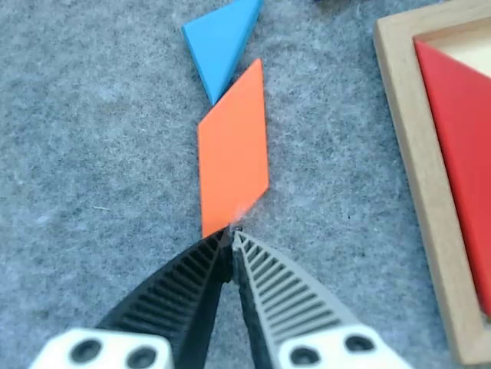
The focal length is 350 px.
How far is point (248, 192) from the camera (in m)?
0.123
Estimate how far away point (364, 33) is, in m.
0.131
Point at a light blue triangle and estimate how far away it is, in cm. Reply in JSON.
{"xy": [223, 43], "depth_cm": 12.9}
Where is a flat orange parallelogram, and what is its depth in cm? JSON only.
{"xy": [234, 150], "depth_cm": 12.4}
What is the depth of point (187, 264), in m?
0.101
